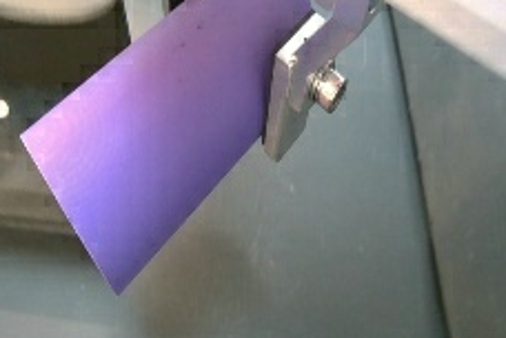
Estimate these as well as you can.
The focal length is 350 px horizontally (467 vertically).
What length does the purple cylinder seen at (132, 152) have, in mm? The longest visible dimension of the purple cylinder seen at (132, 152) is 90 millimeters.
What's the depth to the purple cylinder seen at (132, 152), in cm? Seen from the camera, the purple cylinder seen at (132, 152) lies at a depth of 9.8 centimeters.
